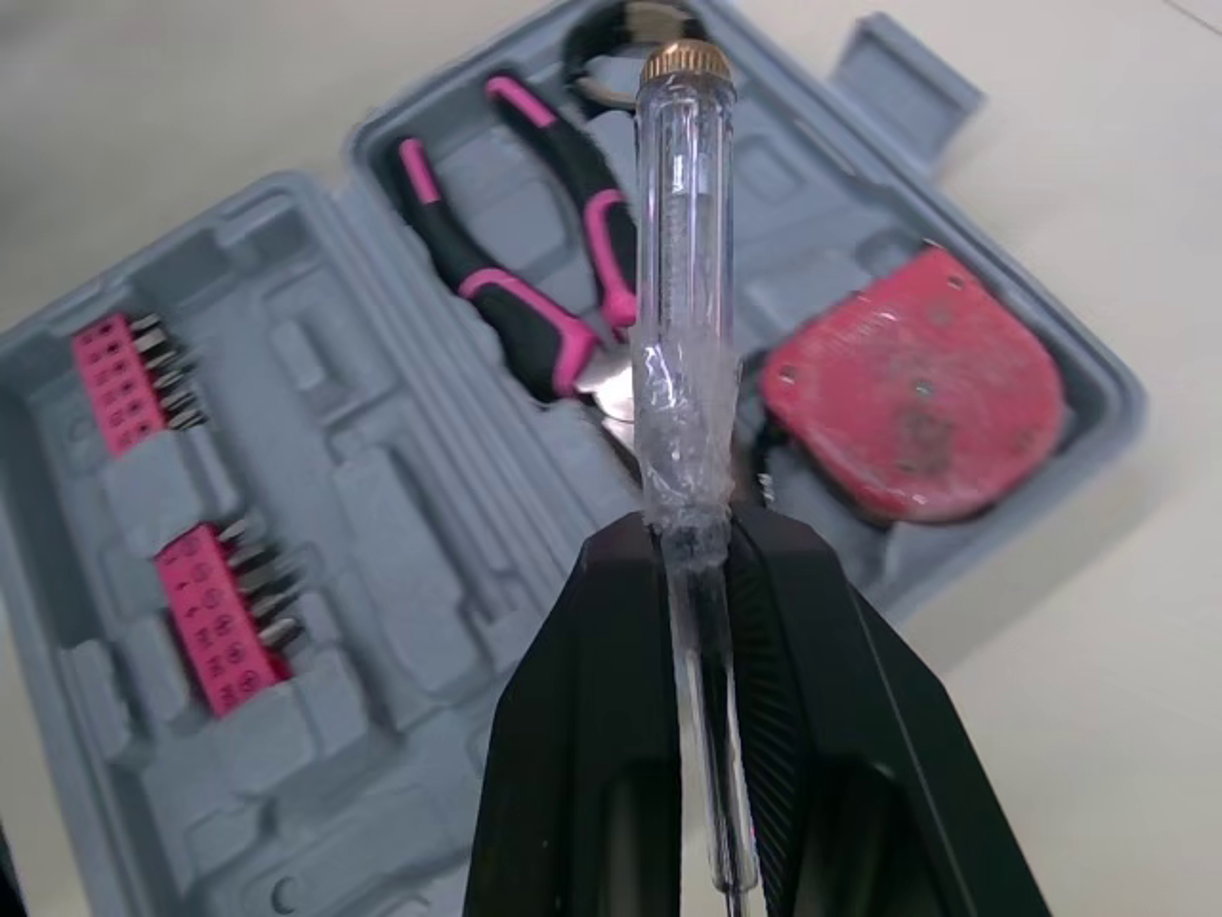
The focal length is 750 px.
Query: Determine whether the red tape measure located at (913, 413) is wider than 3 centimetres.
Result: yep
Query: depth from camera for the red tape measure located at (913, 413)
(Unit: cm) A rough figure will do.
Result: That's 16 centimetres.
